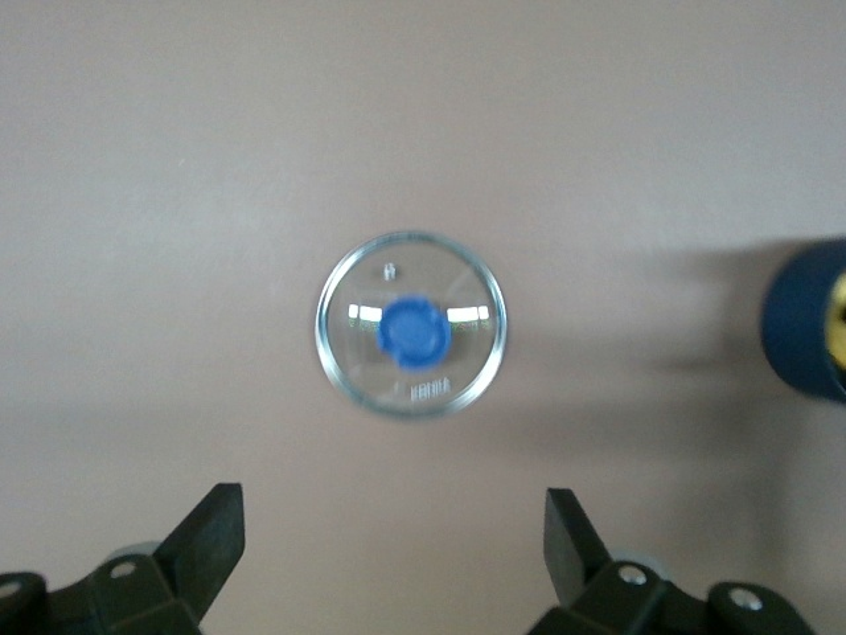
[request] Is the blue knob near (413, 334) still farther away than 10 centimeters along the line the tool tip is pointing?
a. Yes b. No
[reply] a
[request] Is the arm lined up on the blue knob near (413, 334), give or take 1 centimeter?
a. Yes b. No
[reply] b
